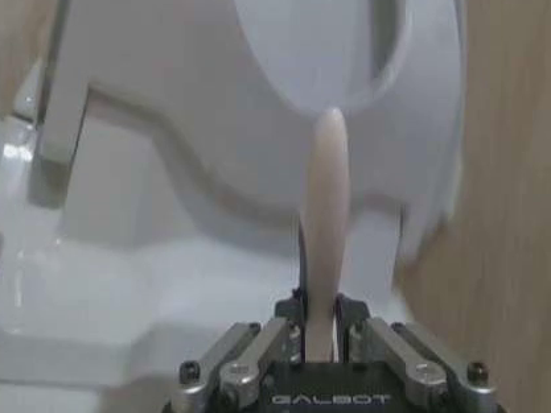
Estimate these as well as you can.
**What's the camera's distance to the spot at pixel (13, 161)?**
30.6 centimetres.

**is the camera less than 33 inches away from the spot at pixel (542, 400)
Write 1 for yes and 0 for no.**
1

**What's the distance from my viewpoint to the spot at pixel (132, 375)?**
30.3 centimetres.

